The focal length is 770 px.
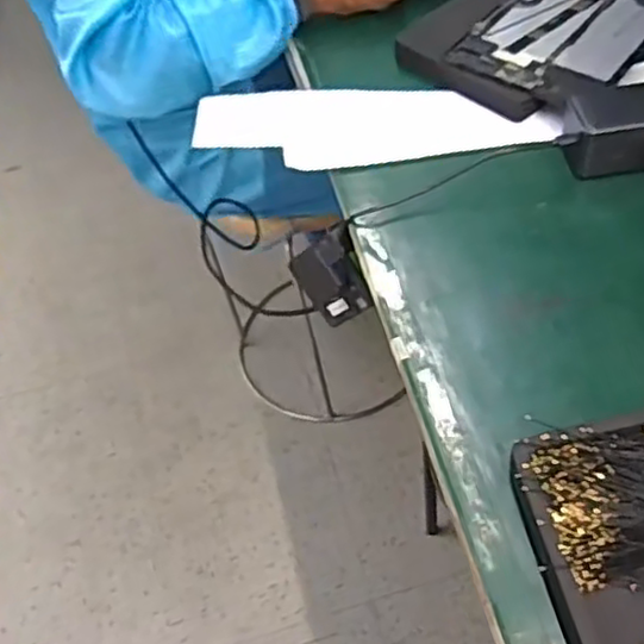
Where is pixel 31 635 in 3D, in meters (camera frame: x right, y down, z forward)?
(-0.430, 0.478, 1.207)

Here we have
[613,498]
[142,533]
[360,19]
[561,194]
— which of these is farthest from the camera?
[142,533]

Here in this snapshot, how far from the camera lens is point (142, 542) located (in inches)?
50.40

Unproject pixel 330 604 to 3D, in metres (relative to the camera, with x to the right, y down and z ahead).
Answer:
(0.016, 0.437, 1.167)

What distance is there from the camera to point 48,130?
5.934 feet

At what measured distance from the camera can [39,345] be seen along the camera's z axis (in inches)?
58.88

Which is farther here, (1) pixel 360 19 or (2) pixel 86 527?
(2) pixel 86 527

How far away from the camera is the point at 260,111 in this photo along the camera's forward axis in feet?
2.368

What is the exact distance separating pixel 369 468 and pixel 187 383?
41.2 cm

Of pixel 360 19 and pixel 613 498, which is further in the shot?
pixel 360 19

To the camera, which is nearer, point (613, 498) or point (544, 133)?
point (613, 498)

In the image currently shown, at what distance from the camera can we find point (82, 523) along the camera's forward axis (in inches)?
52.11

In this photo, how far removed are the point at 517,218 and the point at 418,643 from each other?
2.424 feet

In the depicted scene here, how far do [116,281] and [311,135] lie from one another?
3.309 ft

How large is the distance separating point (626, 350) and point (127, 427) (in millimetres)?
1076

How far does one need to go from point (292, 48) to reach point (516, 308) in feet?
1.273

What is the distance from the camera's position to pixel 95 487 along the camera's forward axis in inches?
53.50

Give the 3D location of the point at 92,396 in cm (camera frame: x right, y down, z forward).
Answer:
(-39.7, 14.1, 145.5)

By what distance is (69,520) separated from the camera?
1327mm

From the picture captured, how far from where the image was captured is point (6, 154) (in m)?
1.833

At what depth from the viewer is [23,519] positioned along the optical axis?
1338 mm

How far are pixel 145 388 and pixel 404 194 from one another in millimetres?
930

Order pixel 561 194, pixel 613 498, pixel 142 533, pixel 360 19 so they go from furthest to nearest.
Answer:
pixel 142 533 → pixel 360 19 → pixel 561 194 → pixel 613 498
